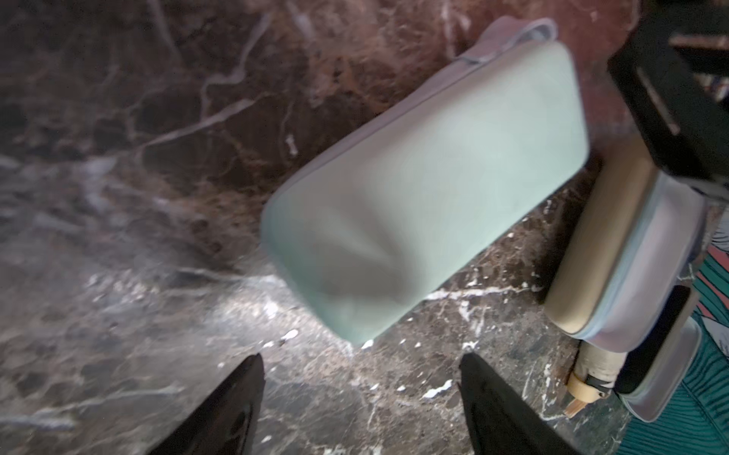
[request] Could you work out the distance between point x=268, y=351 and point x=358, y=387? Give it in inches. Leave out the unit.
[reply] 2.8
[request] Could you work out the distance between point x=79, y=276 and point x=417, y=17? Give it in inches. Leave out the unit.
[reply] 7.5
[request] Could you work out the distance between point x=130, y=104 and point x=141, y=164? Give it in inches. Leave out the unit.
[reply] 0.8
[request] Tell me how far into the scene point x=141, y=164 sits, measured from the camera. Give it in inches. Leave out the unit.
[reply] 3.9
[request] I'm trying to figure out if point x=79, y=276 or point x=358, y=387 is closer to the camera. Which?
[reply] point x=79, y=276
